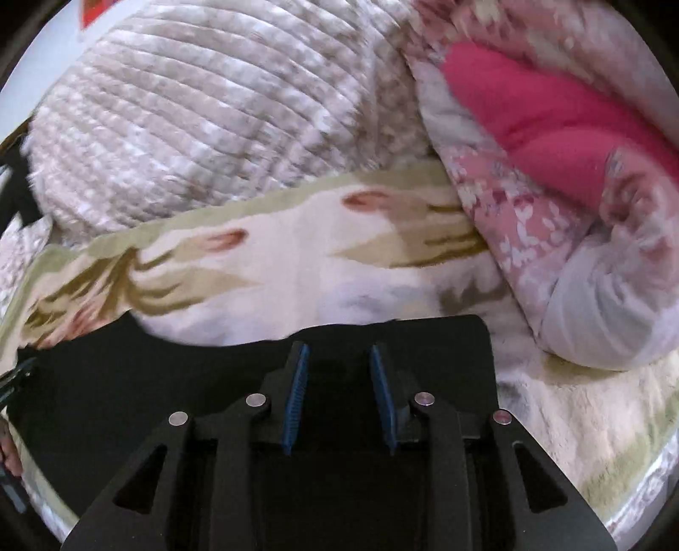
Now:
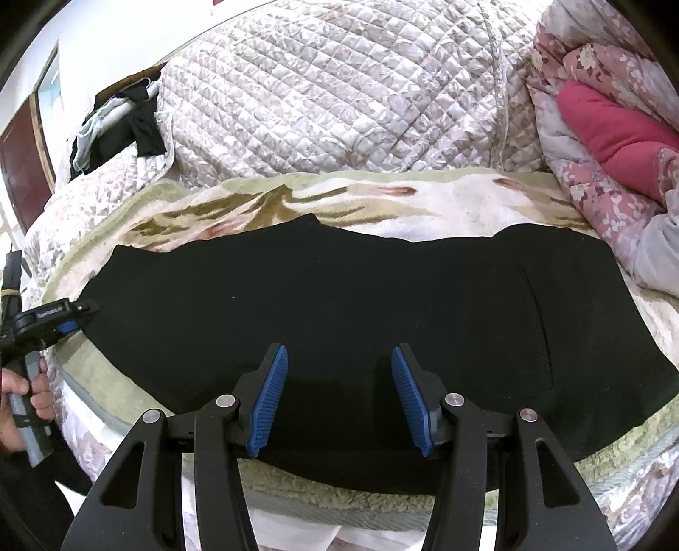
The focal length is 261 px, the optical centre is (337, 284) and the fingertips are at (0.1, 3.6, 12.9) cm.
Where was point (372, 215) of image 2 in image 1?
[184, 297]
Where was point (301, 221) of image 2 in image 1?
[121, 321]
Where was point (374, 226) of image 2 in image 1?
[182, 315]
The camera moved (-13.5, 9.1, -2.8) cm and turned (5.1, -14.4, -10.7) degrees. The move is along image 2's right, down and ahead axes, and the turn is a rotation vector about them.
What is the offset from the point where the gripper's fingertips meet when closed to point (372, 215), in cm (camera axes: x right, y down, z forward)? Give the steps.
Match in image 1: (184, 297)
Lens distortion: too large to triangulate
Depth ≈ 29.1 cm
Right of the camera ≈ 4.0 cm
Down from the camera ≈ -7.9 cm
From the fingertips = (right, down, depth) − fingertips = (4.0, -7.9, 29.1) − (0.1, 3.6, 12.9) = (3.9, -11.5, 16.2) cm
Would closing now pinch that exact spot? no
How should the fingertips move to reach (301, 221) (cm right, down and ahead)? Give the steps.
Match in image 1: (121, 321)
Lens distortion: too large to triangulate
Depth ≈ 27.9 cm
Right of the camera ≈ -4.0 cm
Down from the camera ≈ -6.9 cm
From the fingertips = (right, down, depth) − fingertips = (-4.0, -6.9, 27.9) − (0.1, 3.6, 12.9) = (-4.1, -10.5, 15.0) cm
Would closing now pinch that exact spot? no
